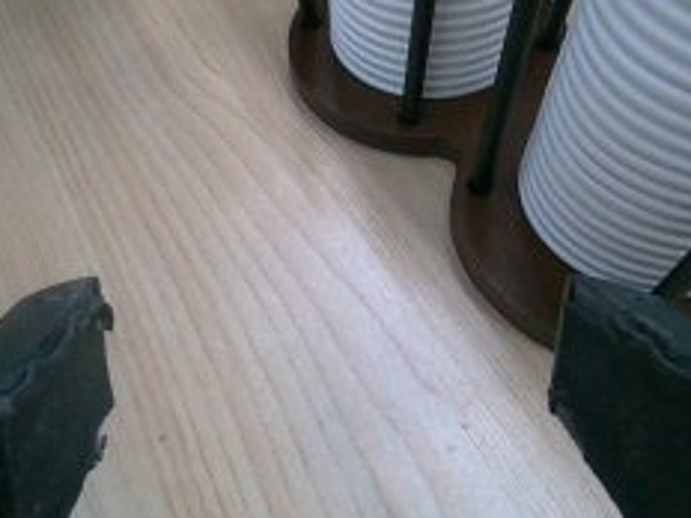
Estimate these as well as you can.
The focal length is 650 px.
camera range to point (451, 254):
0.219 meters
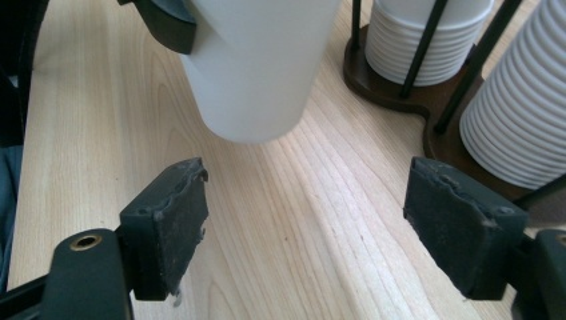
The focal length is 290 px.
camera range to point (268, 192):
0.200 meters
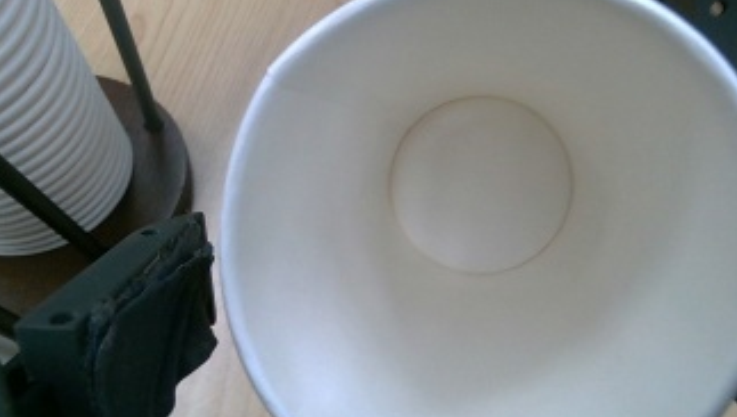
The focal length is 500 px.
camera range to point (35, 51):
0.143 meters
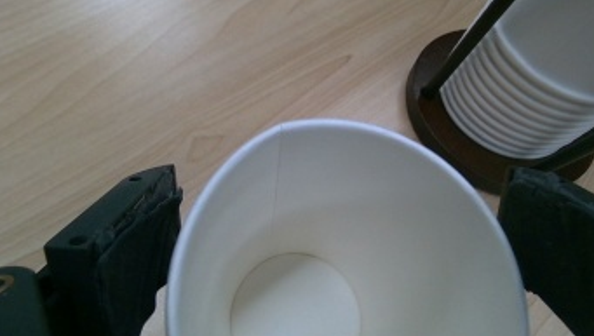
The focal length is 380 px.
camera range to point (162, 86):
0.198 meters
